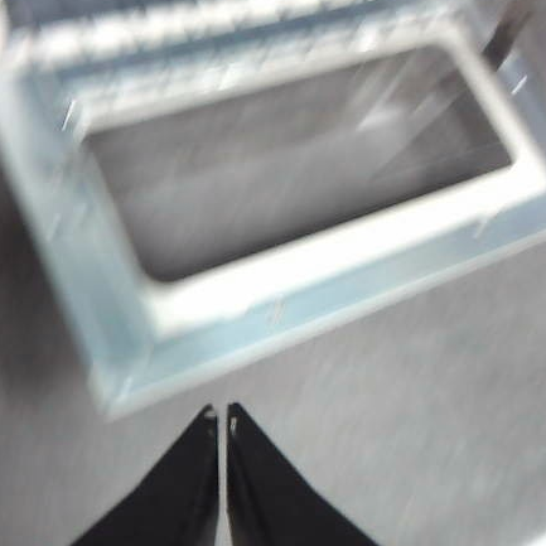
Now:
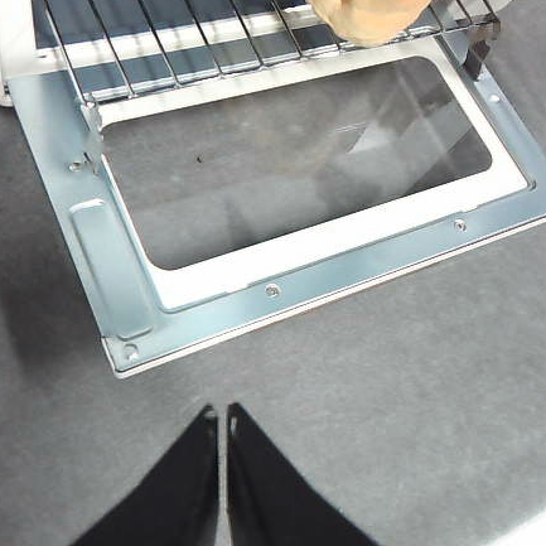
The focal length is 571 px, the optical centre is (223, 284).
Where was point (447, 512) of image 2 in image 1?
[455, 534]
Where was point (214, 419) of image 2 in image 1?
on the gripper
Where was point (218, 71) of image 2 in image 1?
[218, 56]
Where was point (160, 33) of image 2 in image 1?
[153, 14]
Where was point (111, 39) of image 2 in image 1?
[97, 22]
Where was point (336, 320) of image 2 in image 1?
[343, 330]
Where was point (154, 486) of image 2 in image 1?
on the gripper
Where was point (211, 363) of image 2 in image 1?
[209, 380]
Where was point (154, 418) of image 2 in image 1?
[148, 441]
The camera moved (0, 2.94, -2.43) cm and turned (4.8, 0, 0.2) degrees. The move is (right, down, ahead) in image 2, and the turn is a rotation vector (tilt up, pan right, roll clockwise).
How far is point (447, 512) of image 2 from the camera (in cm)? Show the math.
Match in image 1: (455, 534)
Lens distortion: small
Without the rotation = (455, 534) rotated by (-4.8, 0, -0.2) degrees = (466, 592)
Shift in y = 592 − 512 = 80 px
Pixels from centre = 592 − 284 = 308 px
Depth = (focal length × move down − pixels from centre × move ahead) / shift = (571 × 2.94 − 308 × (-2.43)) / 80 = (1678.74 − (-748.44)) / 80 = 2427.18 / 80 = 30.3 cm
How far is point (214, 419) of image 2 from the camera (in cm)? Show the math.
Match in image 1: it moves with the camera, so can't triangulate
Depth ≈ 10.8 cm
